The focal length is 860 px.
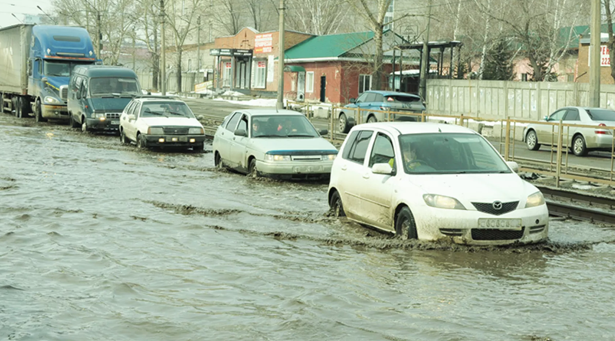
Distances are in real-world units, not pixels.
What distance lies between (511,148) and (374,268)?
1374 centimetres

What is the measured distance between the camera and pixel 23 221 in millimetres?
11503

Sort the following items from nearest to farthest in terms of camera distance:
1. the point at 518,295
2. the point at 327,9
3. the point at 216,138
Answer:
the point at 518,295
the point at 216,138
the point at 327,9

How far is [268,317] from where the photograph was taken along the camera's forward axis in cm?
679

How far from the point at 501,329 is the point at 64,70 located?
29949 millimetres

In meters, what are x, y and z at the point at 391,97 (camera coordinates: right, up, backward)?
(3.01, 2.61, -30.77)

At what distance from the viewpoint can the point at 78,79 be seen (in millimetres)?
29554

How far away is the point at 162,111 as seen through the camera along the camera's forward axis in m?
23.2

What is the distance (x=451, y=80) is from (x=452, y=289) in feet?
110

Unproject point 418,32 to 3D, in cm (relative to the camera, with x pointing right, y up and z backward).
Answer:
(1032, 1284, -7944)

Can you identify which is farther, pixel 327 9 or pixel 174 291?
pixel 327 9

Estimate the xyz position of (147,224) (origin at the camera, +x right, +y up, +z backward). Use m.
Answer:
(-2.13, -0.71, -11.39)

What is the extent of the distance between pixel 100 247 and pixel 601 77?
38.5m

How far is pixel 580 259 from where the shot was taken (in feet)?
30.4

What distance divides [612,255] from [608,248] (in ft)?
1.60

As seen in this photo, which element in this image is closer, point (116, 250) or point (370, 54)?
point (116, 250)

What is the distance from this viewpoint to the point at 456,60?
58.1m

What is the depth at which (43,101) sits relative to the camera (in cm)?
3332

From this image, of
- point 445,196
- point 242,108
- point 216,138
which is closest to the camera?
point 445,196

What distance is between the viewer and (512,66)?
52.7 m

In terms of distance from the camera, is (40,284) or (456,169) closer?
(40,284)

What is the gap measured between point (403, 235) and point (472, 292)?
2.09m

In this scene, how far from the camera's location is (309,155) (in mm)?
16063
